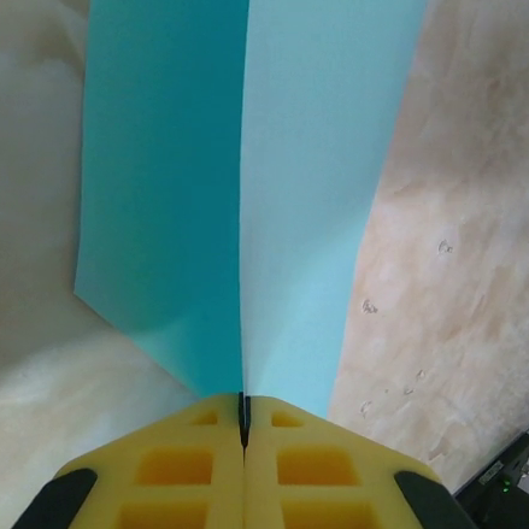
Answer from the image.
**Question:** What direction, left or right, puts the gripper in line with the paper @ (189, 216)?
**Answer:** Pretty sure it's left.

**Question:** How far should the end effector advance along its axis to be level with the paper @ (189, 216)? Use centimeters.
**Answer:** 3.3 centimeters more.

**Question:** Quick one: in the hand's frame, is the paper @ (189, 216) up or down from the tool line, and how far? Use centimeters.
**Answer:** The gripper should go 3.0 centimeters up.

